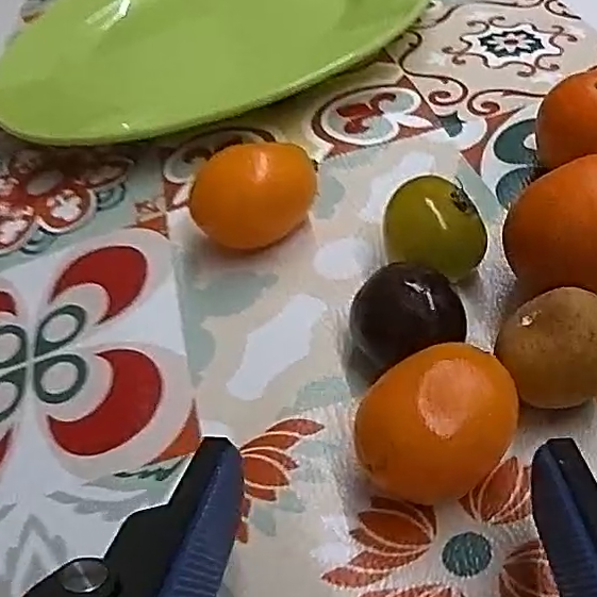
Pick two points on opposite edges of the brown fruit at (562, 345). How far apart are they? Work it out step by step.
Physical span ≈ 2.6 cm
Opposite edges: (536, 297), (593, 401)
Apparent span = √((593 − 536)² + (401 − 297)²) = 119 px
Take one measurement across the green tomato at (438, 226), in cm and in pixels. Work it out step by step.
Physical span ≈ 2.7 cm
Opposite edges: (385, 210), (486, 241)
Apparent span = √((486 − 385)² + (241 − 210)²) = 106 px
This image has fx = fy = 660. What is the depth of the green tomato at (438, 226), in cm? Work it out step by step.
Distance = focal length × physical span ÷ apparent span = 660 × 2.7 ÷ 106 = 16.8 cm
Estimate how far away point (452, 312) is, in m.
0.15
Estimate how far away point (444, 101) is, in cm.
23.3
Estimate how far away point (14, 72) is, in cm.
26.4
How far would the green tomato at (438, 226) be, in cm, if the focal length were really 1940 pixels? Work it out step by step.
Distance = focal length × physical span ÷ apparent span = 1940 × 2.7 ÷ 106 = 49.4 cm
